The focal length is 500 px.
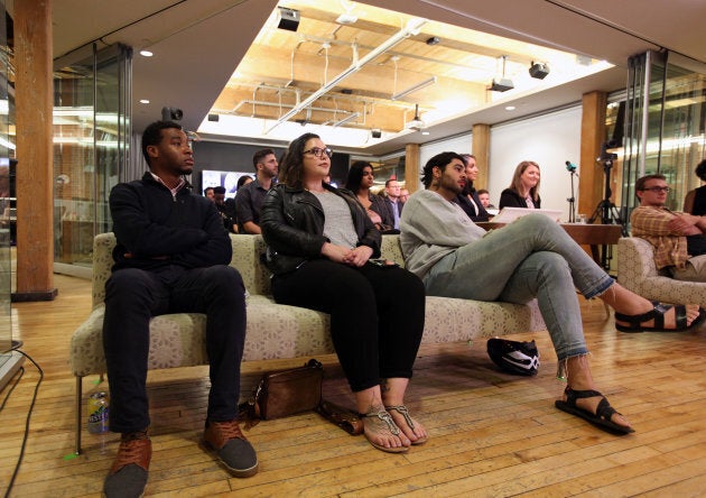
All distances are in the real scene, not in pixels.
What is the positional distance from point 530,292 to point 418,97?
298 inches

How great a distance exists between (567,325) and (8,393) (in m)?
2.18

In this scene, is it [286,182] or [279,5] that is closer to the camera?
[286,182]

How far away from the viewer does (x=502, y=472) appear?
142 centimetres

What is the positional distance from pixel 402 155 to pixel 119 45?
832cm

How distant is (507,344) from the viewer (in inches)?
94.0

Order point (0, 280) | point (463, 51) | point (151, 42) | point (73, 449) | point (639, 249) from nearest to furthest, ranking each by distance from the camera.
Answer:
1. point (73, 449)
2. point (0, 280)
3. point (639, 249)
4. point (151, 42)
5. point (463, 51)

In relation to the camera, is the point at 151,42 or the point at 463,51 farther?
the point at 463,51

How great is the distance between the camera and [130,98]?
5.68 meters

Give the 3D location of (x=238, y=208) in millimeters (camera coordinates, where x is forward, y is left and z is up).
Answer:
(3826, 882, 314)

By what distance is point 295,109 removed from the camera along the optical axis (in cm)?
936

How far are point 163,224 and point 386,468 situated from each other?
1.11 meters

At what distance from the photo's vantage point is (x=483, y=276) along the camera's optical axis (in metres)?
2.02

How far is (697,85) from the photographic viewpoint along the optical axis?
6.03 m

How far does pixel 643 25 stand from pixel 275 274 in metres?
4.82

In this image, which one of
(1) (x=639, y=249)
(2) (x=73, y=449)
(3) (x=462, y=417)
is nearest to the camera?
(2) (x=73, y=449)

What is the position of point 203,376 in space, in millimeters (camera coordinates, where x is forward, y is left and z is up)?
(2252, 676, -575)

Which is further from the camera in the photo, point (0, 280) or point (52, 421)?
point (0, 280)

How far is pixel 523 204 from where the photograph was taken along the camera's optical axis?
377 centimetres

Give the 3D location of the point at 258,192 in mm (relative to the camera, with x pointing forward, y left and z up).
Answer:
(3824, 727, 434)

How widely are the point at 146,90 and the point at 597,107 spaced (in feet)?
22.0

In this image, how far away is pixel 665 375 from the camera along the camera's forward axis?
2.37 meters

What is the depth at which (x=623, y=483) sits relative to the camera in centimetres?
136
